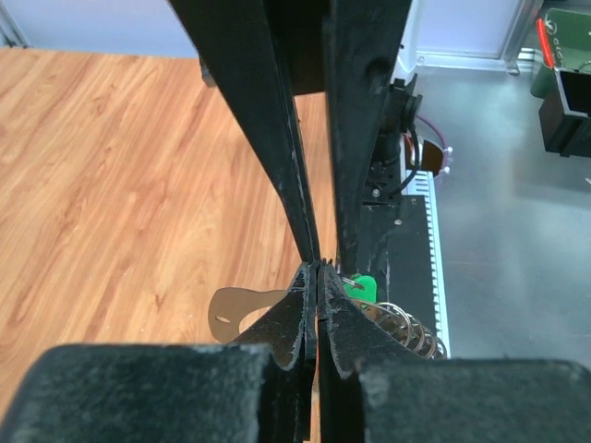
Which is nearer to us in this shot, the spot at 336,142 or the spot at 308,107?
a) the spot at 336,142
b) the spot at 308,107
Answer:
a
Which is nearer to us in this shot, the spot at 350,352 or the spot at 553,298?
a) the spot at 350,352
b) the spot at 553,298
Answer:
a
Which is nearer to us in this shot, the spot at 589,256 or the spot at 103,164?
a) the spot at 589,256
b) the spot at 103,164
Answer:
a
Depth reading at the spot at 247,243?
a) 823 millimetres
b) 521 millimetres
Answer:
b
